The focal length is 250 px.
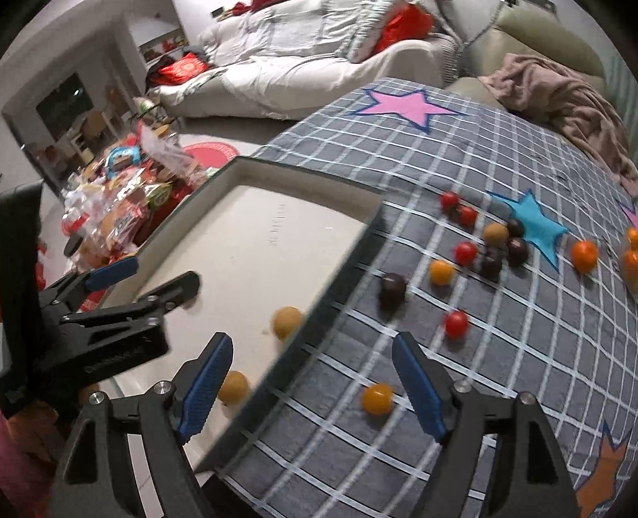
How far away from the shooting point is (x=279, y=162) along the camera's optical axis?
28.1 cm

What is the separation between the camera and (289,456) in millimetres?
140

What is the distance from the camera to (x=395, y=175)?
0.275 m

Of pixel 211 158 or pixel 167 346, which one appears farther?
pixel 211 158

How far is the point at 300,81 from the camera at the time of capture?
1008mm

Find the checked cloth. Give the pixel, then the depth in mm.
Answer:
(461,154), 301 mm

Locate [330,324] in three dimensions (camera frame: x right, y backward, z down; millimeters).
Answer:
(9, -197, 52)

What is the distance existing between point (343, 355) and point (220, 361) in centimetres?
11.0

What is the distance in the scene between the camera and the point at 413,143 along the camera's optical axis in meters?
0.327

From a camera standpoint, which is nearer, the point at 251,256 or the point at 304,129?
the point at 251,256

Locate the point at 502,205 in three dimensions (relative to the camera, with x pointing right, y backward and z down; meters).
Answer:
(0.209, -0.228, -0.064)

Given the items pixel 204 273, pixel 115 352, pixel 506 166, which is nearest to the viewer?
pixel 115 352

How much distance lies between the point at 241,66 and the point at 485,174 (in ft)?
5.868

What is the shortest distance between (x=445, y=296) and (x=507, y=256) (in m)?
0.089

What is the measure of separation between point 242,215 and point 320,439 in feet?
0.794

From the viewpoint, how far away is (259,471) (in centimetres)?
13.4

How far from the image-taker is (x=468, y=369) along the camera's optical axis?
15.7 centimetres

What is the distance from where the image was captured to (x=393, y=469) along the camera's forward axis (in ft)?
0.411
